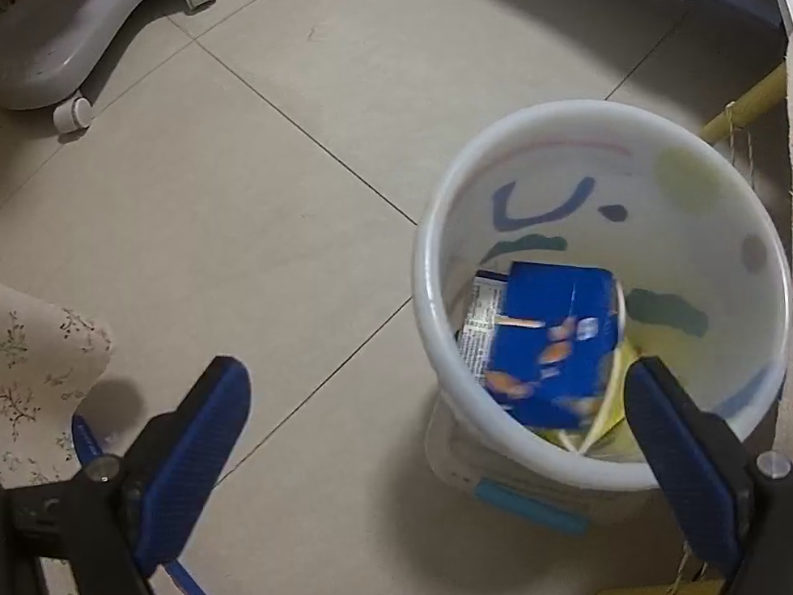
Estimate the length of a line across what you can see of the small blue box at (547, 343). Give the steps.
Real size ~ 7.6 cm
Endpoints: (495, 332), (611, 358)
Size in pixels = sqrt((611 - 495)**2 + (358 - 332)**2) = 119 px
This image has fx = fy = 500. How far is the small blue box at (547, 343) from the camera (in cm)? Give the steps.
Depth = focal length * real size / size in pixels = 500 * 7.6 / 119 = 31.9 cm
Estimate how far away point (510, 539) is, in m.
0.41
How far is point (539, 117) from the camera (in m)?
0.24
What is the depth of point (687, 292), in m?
0.29
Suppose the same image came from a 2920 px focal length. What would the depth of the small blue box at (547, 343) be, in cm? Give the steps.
Depth = focal length * real size / size in pixels = 2920 * 7.6 / 119 = 186.5 cm
